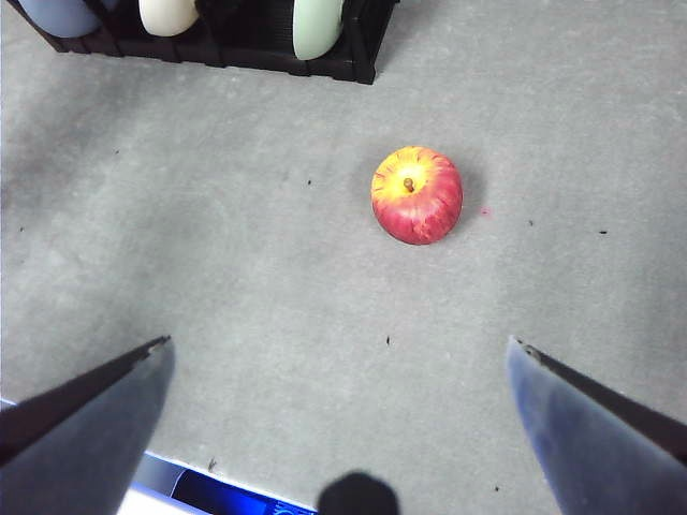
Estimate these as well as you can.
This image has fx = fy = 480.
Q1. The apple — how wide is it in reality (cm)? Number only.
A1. 6.6

